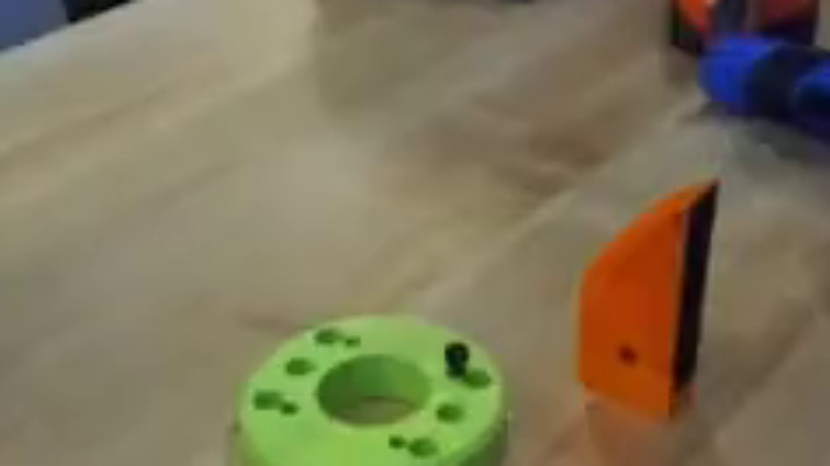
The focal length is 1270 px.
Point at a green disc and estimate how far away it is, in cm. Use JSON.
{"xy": [369, 408], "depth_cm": 44.7}
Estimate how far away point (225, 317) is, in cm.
48.8
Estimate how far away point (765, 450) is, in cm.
44.0
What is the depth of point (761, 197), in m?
0.580
